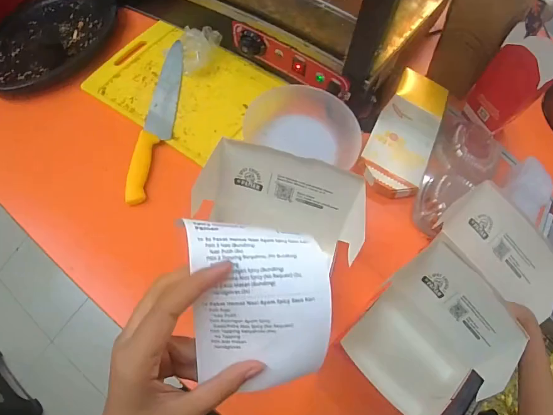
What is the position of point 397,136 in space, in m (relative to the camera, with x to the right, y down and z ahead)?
(0.209, -0.126, 0.638)

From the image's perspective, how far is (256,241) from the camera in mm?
216

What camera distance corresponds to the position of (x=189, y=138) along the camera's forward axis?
0.631m

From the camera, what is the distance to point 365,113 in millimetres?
649

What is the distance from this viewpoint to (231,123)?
65.9 centimetres

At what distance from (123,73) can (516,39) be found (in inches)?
28.58

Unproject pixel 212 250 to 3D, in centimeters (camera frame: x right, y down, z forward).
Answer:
(-3.4, 2.3, 20.3)

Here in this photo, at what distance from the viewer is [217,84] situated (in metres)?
0.683

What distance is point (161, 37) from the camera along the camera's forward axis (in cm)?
73.3

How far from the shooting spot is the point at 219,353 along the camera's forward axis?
21.2cm

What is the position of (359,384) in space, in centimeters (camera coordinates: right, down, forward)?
(12.1, 23.6, 48.4)

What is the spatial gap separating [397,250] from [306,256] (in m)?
0.740

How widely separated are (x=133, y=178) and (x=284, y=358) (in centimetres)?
45.5

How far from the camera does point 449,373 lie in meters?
0.515

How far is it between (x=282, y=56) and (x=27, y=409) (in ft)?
4.486

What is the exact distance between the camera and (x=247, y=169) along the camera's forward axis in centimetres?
49.2

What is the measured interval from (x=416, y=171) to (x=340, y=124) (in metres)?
0.143
